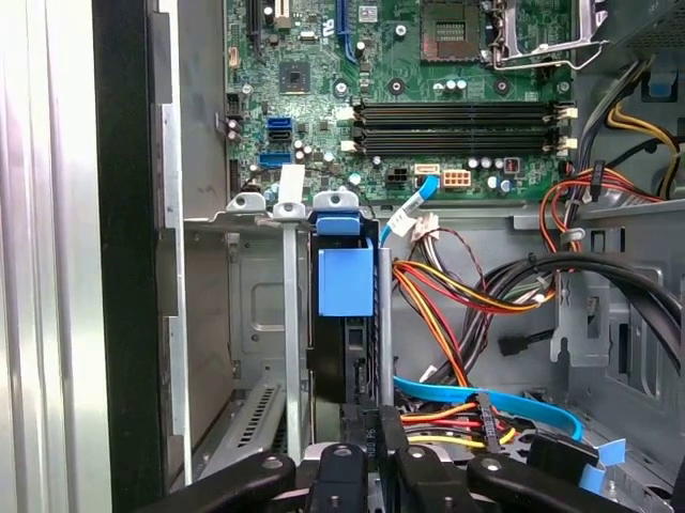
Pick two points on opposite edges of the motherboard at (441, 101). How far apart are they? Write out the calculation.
True span ≈ 23.9 cm
Opposite edges: (227, 101), (568, 101)
Span in the image = 568 - 227 = 341 px
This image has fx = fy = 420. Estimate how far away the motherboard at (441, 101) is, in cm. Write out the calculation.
Distance = focal length × true span / span in the image = 420 × 23.9 / 341 = 29.4 cm
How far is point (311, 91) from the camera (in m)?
0.300
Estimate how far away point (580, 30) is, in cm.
28.0
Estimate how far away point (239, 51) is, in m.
0.298
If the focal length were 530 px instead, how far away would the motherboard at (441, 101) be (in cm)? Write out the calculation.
Distance = focal length × true span / span in the image = 530 × 23.9 / 341 = 37.1 cm
